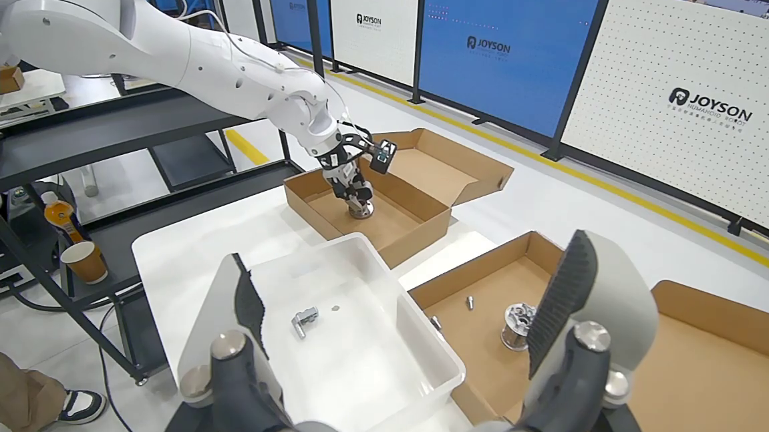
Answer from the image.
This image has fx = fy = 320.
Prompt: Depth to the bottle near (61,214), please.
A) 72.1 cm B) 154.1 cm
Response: A

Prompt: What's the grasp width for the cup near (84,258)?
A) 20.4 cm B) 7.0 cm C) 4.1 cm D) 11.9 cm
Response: B

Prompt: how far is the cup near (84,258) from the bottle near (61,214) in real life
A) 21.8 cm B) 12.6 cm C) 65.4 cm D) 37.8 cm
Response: B

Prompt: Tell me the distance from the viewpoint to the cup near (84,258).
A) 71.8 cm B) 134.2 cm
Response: A

